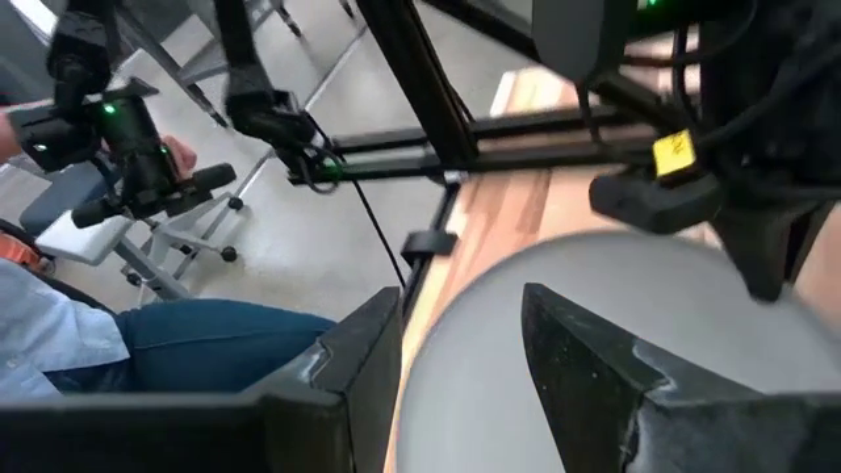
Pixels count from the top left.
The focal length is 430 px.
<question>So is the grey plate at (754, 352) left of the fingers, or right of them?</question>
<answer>right</answer>
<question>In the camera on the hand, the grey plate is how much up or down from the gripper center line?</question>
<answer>down by 96 millimeters</answer>
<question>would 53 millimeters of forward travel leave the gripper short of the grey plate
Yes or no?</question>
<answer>yes</answer>
